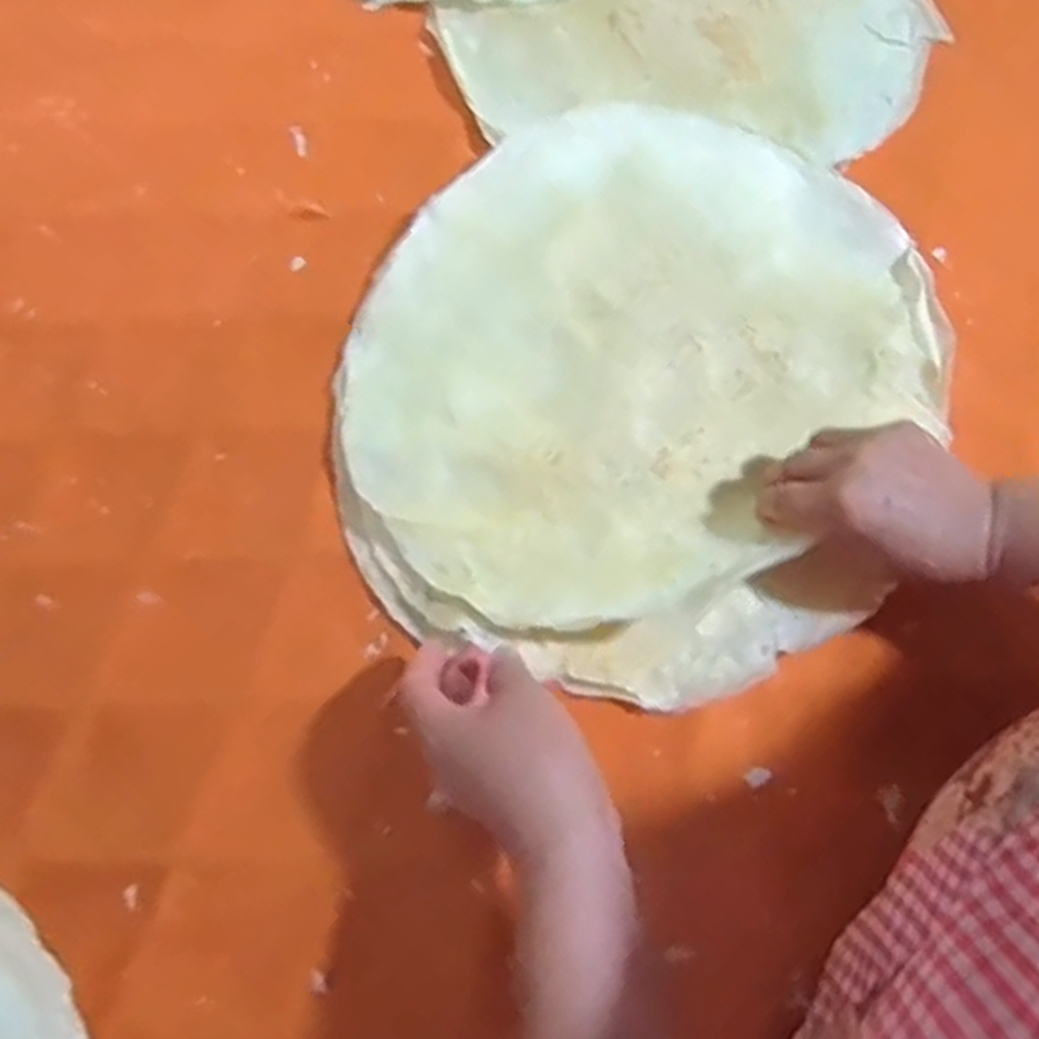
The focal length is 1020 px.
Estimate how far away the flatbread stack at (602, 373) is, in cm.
62.9
